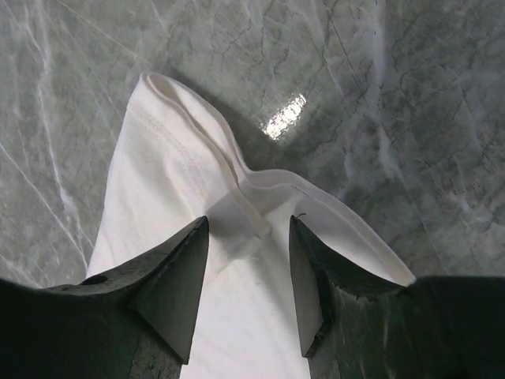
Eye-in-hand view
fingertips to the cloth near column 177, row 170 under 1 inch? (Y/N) N
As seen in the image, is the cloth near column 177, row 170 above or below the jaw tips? above
